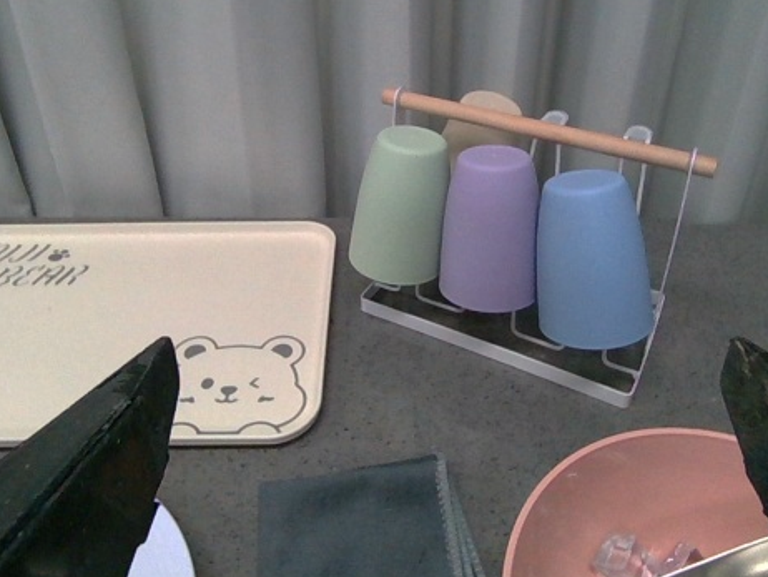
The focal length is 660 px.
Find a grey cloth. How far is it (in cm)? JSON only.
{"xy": [373, 531], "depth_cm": 38.1}
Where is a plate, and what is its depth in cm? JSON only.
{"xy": [162, 567], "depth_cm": 34.9}
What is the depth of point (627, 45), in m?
0.625
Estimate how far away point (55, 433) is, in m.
0.076
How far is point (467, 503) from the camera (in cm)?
40.7
